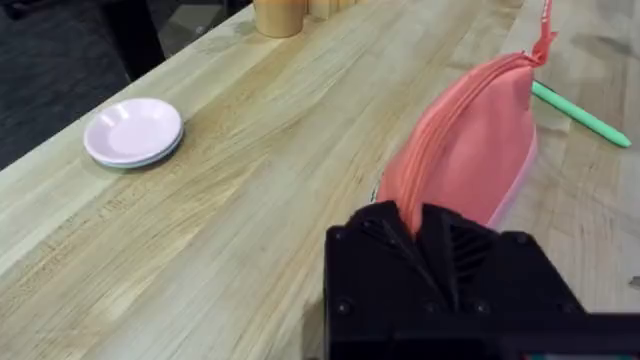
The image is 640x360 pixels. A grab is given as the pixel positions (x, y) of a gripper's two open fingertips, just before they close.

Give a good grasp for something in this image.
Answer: [[86, 160], [187, 122]]

